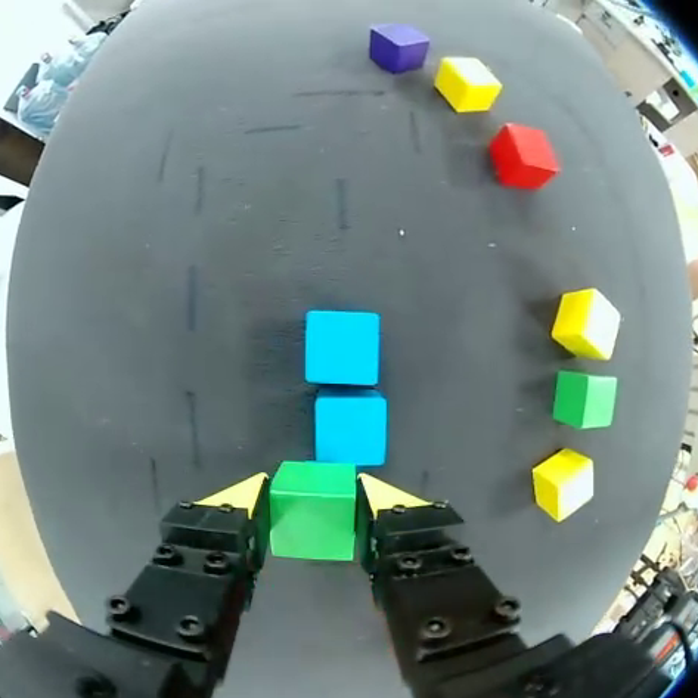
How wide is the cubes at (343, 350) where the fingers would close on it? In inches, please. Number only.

1.2

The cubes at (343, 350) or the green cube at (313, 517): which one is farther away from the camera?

cubes

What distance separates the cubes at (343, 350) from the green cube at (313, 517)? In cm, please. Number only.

6.6

